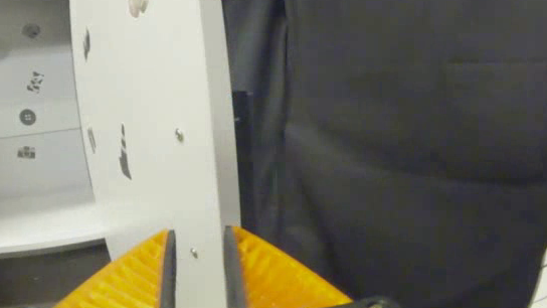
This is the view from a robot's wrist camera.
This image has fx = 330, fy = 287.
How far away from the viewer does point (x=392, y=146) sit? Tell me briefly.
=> The distance from the camera to point (x=392, y=146) is 109.4 centimetres.
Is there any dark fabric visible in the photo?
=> Yes, dark fabric is visible on the right side of the photo.
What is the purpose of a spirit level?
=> A spirit level is used to check whether a surface is horizontal or vertical.
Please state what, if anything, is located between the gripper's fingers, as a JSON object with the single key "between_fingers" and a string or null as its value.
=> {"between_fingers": "edge of a white panel"}
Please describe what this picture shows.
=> The picture shows the orange fingers of a gripper at the edge of a white panel with screw heads and dark markings, beside a hanging expanse of black fabric.
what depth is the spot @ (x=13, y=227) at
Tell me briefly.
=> The depth of the spot @ (x=13, y=227) is 43.4 centimetres.
